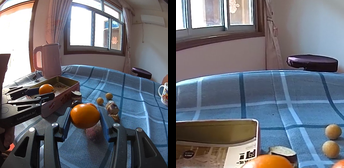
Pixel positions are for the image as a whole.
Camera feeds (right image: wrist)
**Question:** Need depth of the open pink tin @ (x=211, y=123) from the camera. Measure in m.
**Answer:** Roughly 0.278 m.

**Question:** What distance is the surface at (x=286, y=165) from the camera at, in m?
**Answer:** Roughly 0.102 m.

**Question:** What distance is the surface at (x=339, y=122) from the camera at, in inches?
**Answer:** Roughly 14.0 in.

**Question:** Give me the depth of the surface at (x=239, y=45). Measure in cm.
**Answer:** Roughly 200.2 cm.

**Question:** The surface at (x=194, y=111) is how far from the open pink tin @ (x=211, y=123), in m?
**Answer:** Roughly 0.161 m.

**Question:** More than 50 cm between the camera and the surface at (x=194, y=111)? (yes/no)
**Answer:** No.

